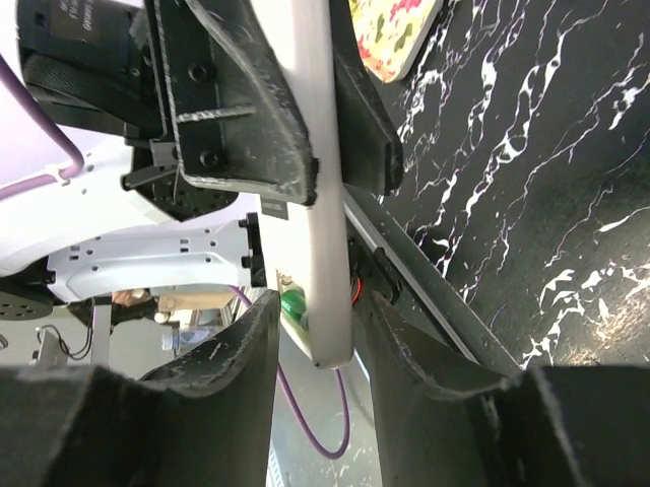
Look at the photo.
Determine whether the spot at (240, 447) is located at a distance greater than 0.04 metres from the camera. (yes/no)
yes
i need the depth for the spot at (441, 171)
40.0 centimetres
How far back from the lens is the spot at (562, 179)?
29.0 centimetres
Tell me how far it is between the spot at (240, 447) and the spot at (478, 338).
31.2 centimetres
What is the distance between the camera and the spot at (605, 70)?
26.8 centimetres
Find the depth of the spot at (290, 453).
66.1 centimetres
